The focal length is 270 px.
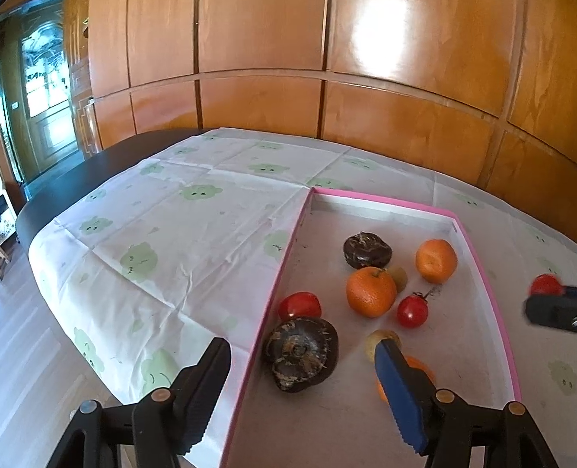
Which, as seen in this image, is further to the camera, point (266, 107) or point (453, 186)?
point (266, 107)

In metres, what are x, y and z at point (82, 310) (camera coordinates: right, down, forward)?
(-0.213, 0.068, 0.203)

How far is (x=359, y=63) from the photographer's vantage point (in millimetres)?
458

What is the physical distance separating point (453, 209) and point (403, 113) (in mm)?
242

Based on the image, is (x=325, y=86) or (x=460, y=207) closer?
(x=460, y=207)

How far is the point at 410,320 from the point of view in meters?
0.178

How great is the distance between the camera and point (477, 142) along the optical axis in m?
0.420

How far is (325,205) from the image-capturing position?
1.047 ft

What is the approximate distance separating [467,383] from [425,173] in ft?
1.357

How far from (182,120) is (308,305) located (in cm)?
79.1

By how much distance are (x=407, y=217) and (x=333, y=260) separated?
12.3 cm

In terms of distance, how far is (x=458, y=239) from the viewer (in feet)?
0.866

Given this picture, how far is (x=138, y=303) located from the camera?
0.207m

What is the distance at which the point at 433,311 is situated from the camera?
201mm

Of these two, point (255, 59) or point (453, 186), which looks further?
point (255, 59)

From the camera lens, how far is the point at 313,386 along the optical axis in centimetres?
15.2

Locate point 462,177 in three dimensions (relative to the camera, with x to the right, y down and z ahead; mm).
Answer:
(369, -135, 476)

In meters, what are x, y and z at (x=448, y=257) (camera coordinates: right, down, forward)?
(0.145, 0.018, 0.210)

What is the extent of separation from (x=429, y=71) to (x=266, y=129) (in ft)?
1.361

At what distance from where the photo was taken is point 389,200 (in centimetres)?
30.2

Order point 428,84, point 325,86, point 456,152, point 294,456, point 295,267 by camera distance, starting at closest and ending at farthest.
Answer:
point 294,456 → point 295,267 → point 428,84 → point 456,152 → point 325,86

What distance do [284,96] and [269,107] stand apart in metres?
0.053

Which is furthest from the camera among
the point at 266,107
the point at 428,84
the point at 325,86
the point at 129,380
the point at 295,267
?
the point at 266,107
